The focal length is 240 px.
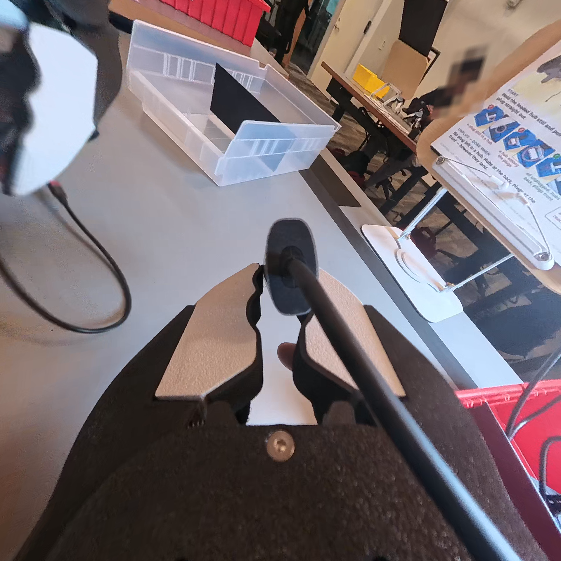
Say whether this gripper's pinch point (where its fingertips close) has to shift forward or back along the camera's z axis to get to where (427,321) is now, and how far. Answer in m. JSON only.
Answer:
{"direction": "forward", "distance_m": 0.246}

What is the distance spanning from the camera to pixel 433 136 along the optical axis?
38.9cm

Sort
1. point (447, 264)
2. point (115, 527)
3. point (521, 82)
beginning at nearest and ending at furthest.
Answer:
point (115, 527) → point (521, 82) → point (447, 264)

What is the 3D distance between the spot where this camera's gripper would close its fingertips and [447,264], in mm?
2837

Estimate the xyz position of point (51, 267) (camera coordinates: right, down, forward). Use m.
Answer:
(-0.186, -0.011, 0.191)

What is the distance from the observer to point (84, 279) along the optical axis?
7.76 inches

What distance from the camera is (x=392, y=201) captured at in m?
1.939

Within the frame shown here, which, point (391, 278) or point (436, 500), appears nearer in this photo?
point (436, 500)

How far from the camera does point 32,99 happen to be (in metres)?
0.105

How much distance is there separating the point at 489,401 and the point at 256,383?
0.964ft

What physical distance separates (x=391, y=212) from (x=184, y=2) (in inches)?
101.14

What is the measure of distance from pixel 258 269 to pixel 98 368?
5.71 inches

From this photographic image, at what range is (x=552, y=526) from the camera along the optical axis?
171 millimetres

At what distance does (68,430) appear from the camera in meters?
0.144

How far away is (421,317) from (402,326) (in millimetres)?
61

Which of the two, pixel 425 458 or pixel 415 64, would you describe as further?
pixel 415 64

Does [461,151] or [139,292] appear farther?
[461,151]

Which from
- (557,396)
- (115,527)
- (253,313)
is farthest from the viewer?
(557,396)

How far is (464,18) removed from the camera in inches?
131.44

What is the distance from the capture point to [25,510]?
0.399 feet

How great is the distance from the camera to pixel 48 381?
0.153m

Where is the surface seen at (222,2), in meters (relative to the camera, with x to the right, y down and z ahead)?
(-0.151, -0.729, 0.618)

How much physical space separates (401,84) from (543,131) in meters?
1.882

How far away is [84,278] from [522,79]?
590mm

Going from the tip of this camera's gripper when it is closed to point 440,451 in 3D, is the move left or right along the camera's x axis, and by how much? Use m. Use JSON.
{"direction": "right", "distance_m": 0.036}

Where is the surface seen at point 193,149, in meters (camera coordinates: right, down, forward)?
(-0.120, -0.180, 0.324)

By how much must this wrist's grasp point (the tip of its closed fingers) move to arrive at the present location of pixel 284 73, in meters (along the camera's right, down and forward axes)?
(0.013, -0.629, 0.581)
